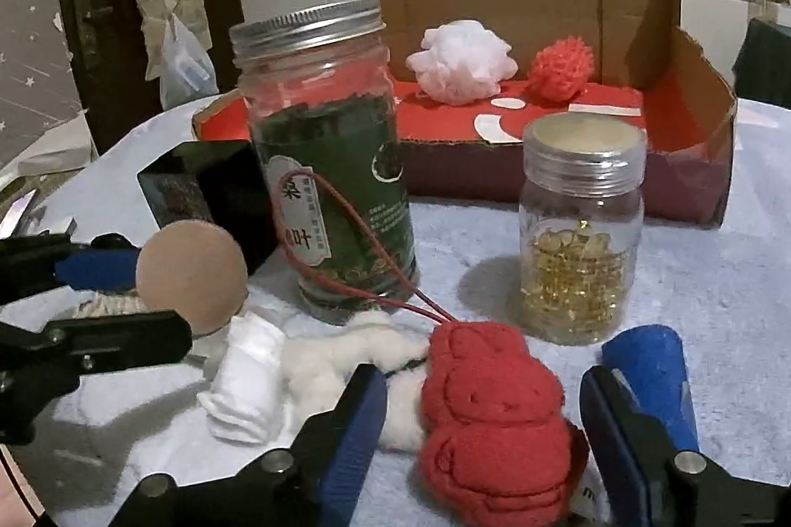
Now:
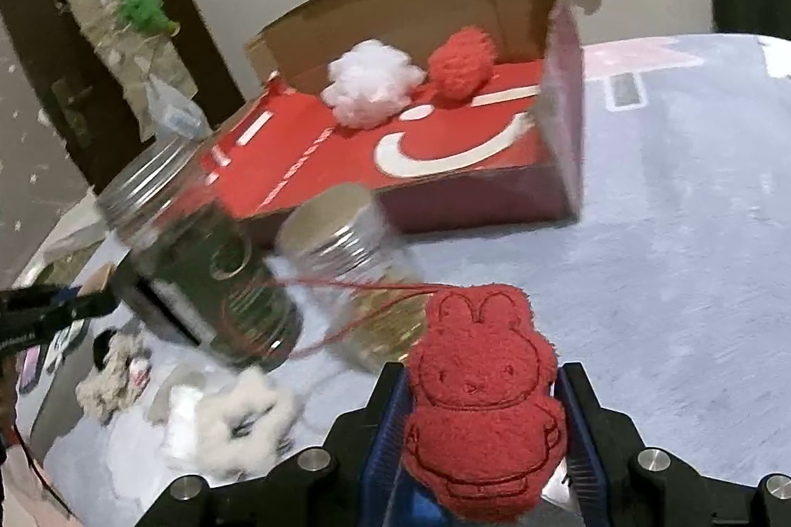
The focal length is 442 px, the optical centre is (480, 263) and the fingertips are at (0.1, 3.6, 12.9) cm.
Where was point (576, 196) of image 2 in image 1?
[724, 204]
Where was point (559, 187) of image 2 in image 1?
[723, 190]
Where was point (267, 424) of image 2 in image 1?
[409, 384]
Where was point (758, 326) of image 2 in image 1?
out of view
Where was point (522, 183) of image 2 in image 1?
[697, 178]
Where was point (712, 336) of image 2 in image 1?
out of view
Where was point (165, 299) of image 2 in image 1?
[276, 189]
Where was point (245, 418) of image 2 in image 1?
[366, 371]
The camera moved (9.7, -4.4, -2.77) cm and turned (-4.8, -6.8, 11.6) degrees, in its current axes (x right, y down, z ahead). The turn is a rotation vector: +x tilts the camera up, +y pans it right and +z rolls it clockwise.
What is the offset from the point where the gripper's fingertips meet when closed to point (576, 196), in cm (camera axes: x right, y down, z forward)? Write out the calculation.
Match in image 1: (724, 204)
Lens distortion: too large to triangulate
Estimated depth ≈ 22.1 cm
Right of the camera = (x - centre x) * depth / focal length = (576 - 480) * 22.1 / 442 = 4.8 cm
Down from the camera = (y - centre y) * depth / focal length = (196 - 263) * 22.1 / 442 = -3.4 cm
Offset = (right, down, depth) - fingertips = (4.8, -3.4, 22.1) - (0.1, 3.6, 12.9) = (4.7, -7.0, 9.2) cm
Between the fingers? no
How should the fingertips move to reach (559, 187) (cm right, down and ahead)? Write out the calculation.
Match in image 1: (723, 190)
Lens distortion: too large to triangulate
Estimated depth ≈ 20.5 cm
Right of the camera ≈ 3.8 cm
Down from the camera ≈ -3.6 cm
Offset = (right, down, depth) - fingertips = (3.8, -3.6, 20.5) - (0.1, 3.6, 12.9) = (3.7, -7.2, 7.6) cm
Between the fingers? no
